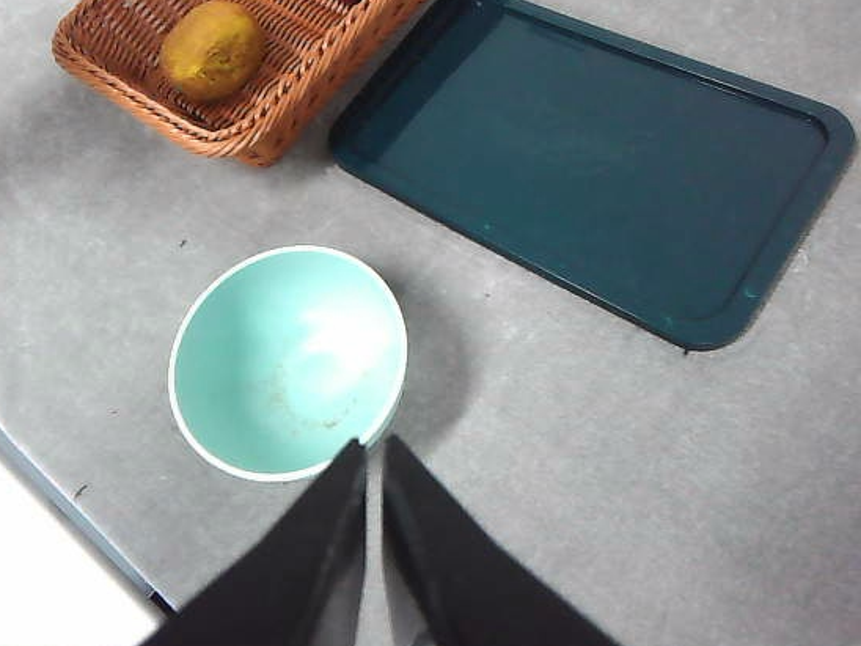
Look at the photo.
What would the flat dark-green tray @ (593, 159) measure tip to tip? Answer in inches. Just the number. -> 10.7
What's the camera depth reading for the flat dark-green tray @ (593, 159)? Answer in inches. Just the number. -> 16.2
